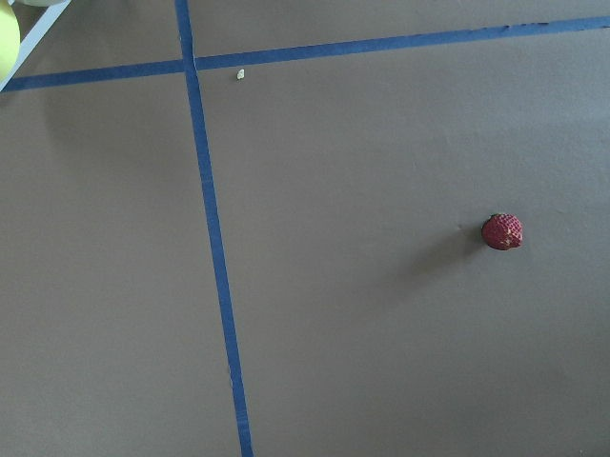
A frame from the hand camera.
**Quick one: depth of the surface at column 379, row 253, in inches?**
~14.8 in.

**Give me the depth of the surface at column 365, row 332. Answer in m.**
~0.381 m.

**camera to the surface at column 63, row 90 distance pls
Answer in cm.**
~34.5 cm.

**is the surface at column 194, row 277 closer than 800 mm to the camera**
Yep.

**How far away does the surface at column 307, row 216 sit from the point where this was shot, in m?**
~0.369 m.

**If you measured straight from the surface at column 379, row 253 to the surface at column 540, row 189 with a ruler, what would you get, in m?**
~0.151 m.

